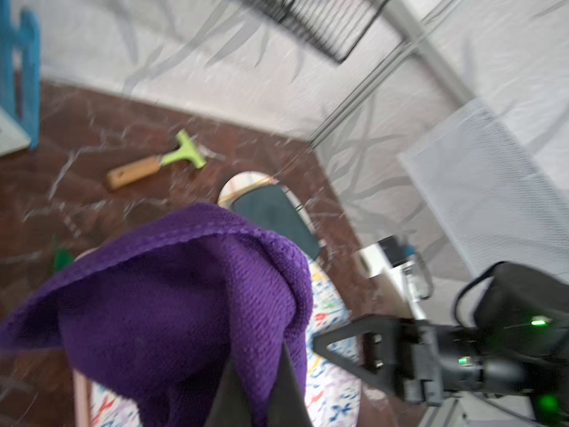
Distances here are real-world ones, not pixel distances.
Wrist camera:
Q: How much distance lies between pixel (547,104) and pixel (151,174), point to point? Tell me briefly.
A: That's roughly 781mm.
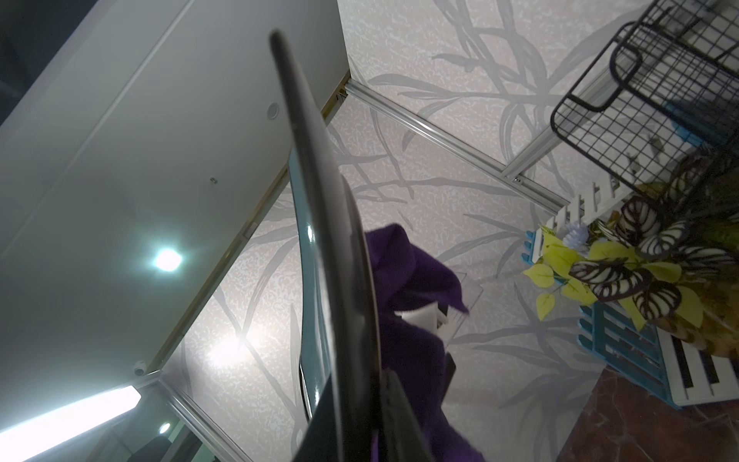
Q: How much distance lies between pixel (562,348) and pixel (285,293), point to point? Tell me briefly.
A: That's roughly 759mm.
